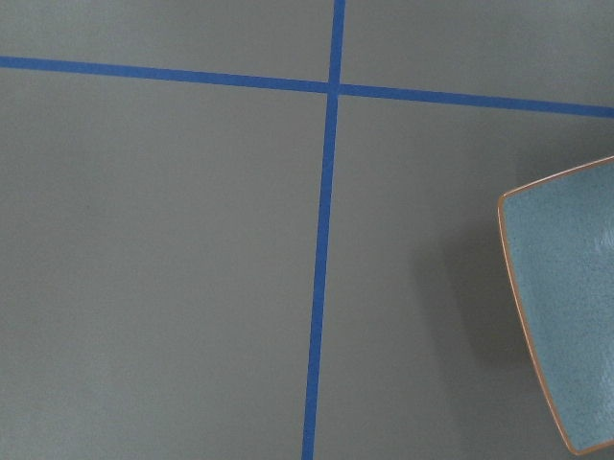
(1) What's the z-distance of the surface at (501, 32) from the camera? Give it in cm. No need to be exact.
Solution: about 41 centimetres
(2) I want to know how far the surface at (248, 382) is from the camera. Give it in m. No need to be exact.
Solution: about 0.39 metres
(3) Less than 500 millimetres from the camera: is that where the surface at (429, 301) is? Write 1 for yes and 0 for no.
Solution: 1
